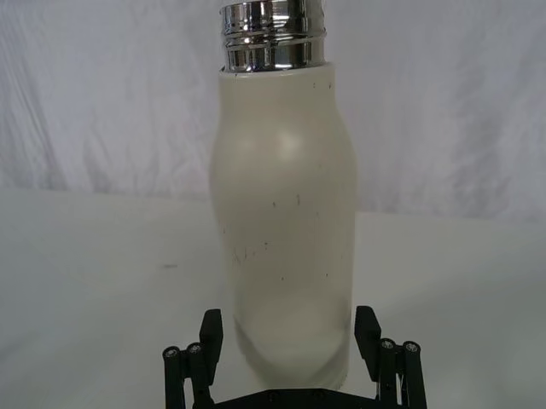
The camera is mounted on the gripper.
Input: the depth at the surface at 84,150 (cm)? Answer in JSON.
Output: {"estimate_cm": 61.1}
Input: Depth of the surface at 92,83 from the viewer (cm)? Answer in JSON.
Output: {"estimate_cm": 54.6}
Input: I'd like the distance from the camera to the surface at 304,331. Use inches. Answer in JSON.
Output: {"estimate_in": 6.2}
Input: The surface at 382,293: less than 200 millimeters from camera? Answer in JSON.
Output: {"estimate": false}
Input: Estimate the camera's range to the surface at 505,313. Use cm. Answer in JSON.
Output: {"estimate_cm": 28.2}
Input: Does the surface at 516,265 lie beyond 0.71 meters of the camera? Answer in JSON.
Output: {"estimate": false}
